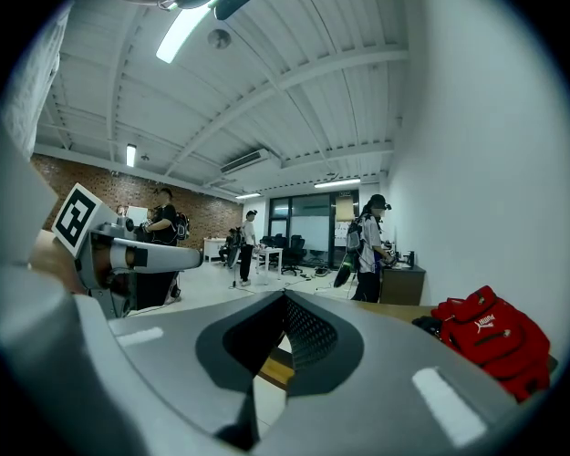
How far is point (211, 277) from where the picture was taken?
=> roughly 2.97 m
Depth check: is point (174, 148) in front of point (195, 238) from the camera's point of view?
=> yes
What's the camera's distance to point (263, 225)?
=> roughly 4.96 m
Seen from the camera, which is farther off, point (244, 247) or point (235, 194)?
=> point (235, 194)
